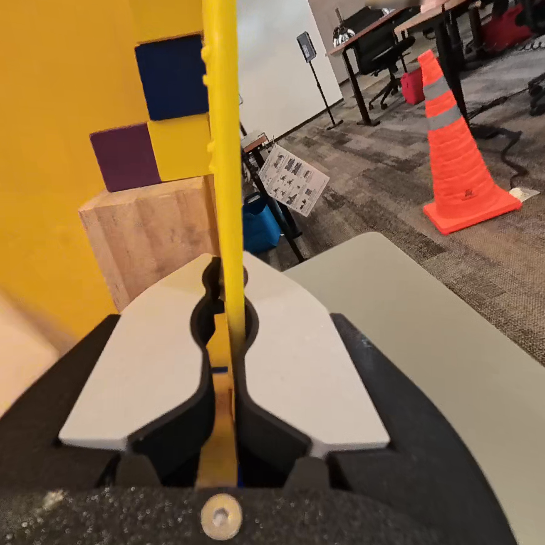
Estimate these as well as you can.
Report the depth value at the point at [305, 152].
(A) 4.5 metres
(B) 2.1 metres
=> (A) 4.5 metres
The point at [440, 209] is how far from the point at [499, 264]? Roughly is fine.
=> 0.4 metres.
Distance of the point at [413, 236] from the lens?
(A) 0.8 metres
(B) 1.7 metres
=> (B) 1.7 metres
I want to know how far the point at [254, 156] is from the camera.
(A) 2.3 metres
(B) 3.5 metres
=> (A) 2.3 metres
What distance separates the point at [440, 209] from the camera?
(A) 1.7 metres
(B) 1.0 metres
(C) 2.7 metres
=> (A) 1.7 metres
